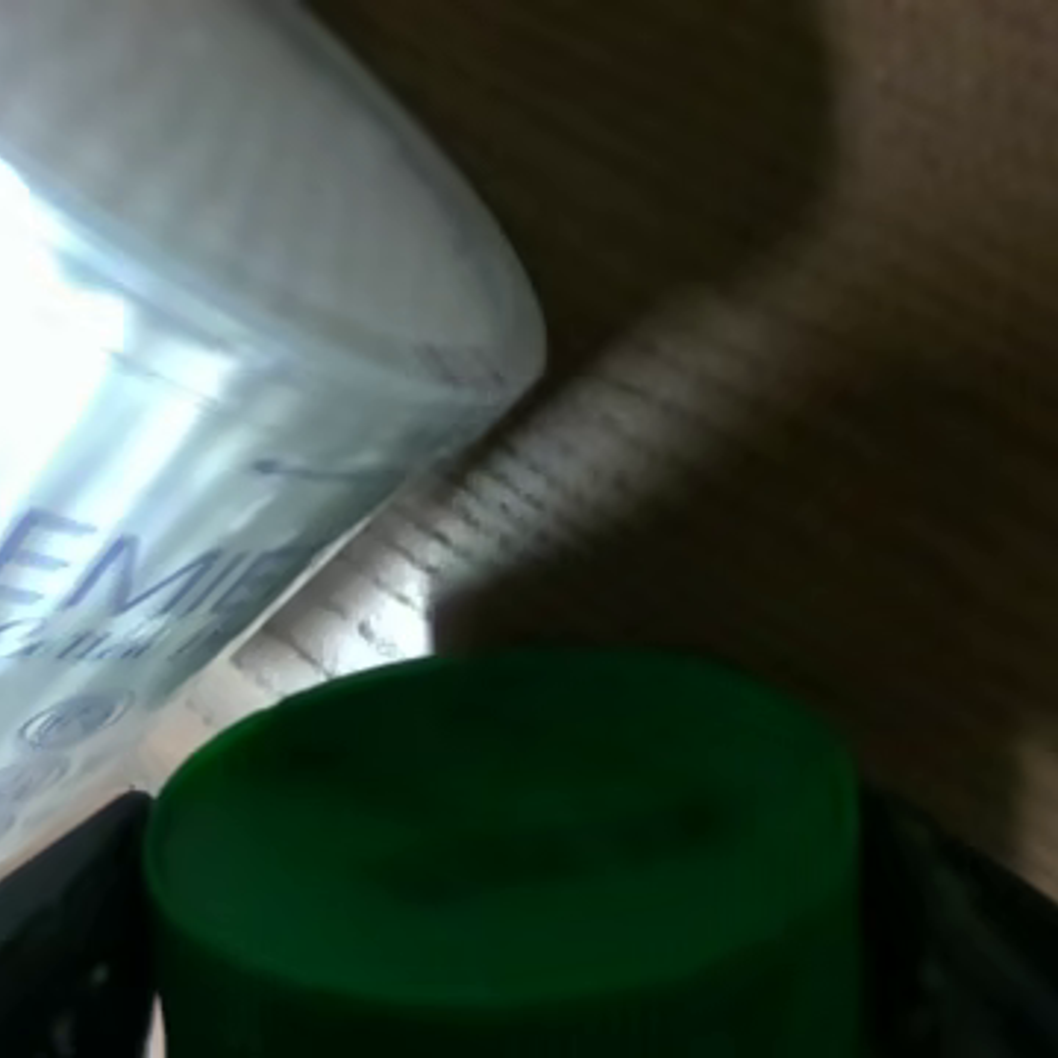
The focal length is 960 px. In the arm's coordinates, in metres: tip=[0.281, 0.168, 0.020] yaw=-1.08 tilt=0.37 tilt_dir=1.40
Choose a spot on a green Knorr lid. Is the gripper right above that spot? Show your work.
Green Knorr lid: pixel (504, 853)
Where the gripper would land: (566, 738)
Error right in the image: about 0.004 m
Error up in the image: about 0.009 m, ignoring height (the point only appears below the landing spot because of the viewpoint)
Image right, in the arm's axes = (cos(yaw), sin(yaw)) = (cos(-1.08), sin(-1.08)) = (0.471, -0.882)
Image up, in the arm's axes = (-sin(yaw), cos(yaw)) = (0.882, 0.471)
Move = error right * image right + error up * image up = 0.004 * (0.471, -0.882) + 0.009 * (0.882, 0.471) = (0.010, 0.001) m
Goal = tip + move = (0.281, 0.168) + (0.010, 0.001) = (0.291, 0.169) m
Distance to move = sqrt(0.010^2 + 0.001^2) = 0.010 m
Lined up (within 0.02 m)? 0.010 < 0.02, so yes
